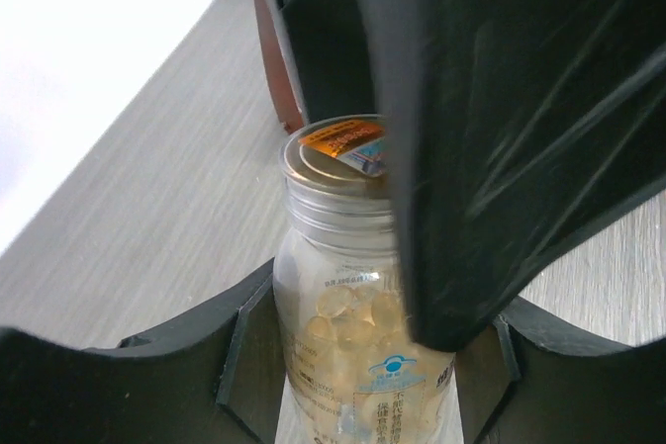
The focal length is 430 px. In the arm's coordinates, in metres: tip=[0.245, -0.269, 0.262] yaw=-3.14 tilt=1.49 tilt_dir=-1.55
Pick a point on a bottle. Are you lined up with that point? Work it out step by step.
Bottle: pixel (369, 380)
Spot straight below the gripper: (367, 263)
Error right in the image ≈ 0.006 m
Error up in the image ≈ -0.045 m
Image right, in the arm's axes = (cos(yaw), sin(yaw)) = (cos(-3.14), sin(-3.14)) = (-1.000, -0.002)
Image up, in the arm's axes = (-sin(yaw), cos(yaw)) = (0.002, -1.000)
Move = error right × image right + error up × image up = 0.006 × (-1.000, -0.002) + (-0.045) × (0.002, -1.000) = (-0.006, 0.045) m
Target = tip + move = (0.245, -0.269) + (-0.006, 0.045) = (0.239, -0.224) m
Length of the move = √((-0.006)² + 0.045²) = 0.045 m
Lined up (within 0.02 m)? 0.045 ≥ 0.02, so no
